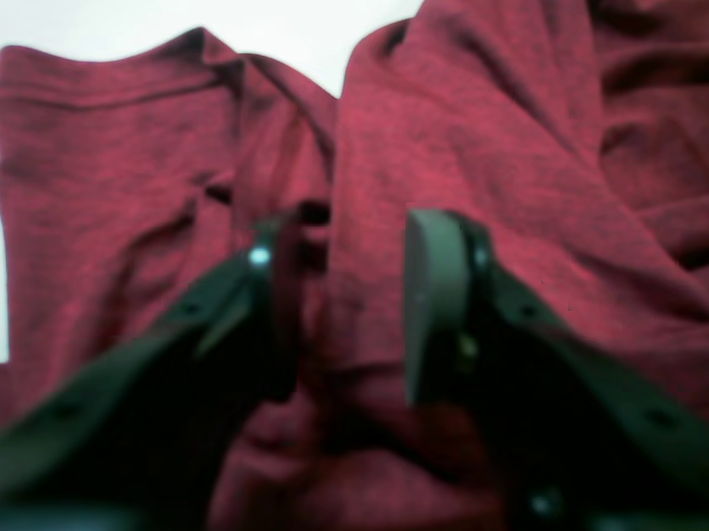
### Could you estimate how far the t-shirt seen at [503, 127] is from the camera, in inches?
5.7 inches

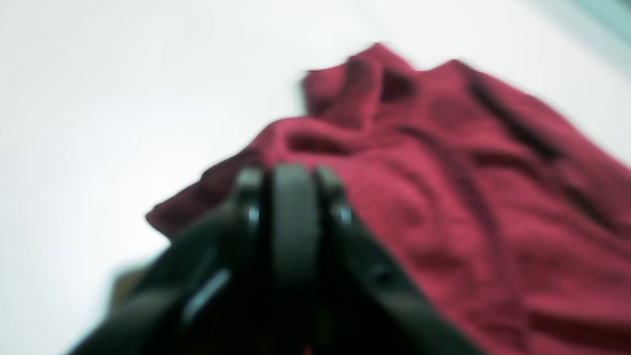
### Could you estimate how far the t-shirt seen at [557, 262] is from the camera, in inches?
11.8 inches

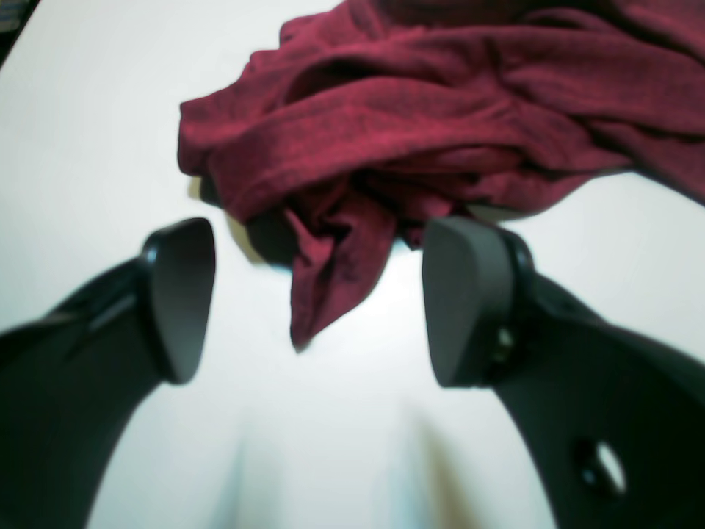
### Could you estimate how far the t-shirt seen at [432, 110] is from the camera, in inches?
7.2 inches

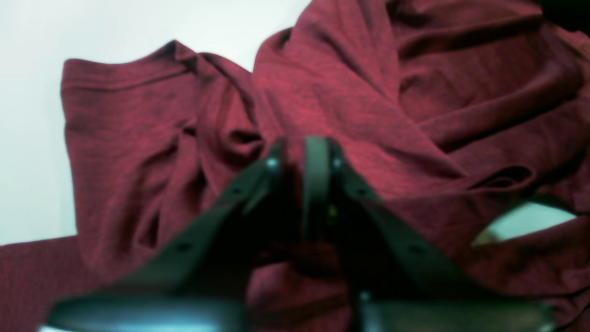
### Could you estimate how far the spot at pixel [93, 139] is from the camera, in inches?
5.9 inches

